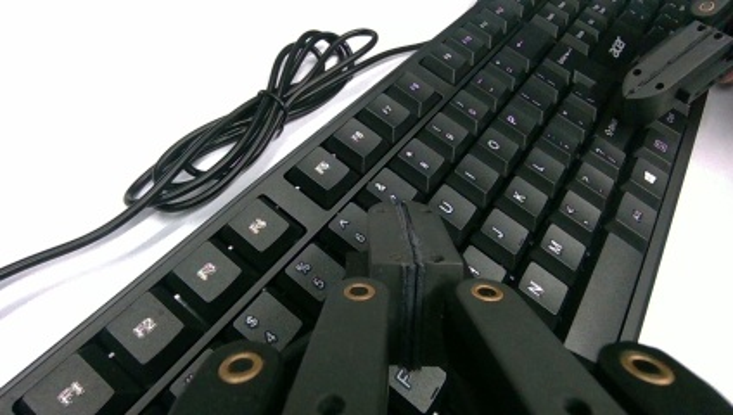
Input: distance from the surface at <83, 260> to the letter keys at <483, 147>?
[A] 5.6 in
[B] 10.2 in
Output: A
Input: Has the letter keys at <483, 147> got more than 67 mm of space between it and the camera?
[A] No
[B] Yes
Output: B
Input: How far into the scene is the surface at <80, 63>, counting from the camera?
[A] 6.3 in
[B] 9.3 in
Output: A
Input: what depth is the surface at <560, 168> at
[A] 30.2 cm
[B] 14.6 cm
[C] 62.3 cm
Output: B
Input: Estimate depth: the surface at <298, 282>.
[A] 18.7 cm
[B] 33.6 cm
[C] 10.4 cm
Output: C
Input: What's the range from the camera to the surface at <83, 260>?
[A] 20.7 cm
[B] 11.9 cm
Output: B
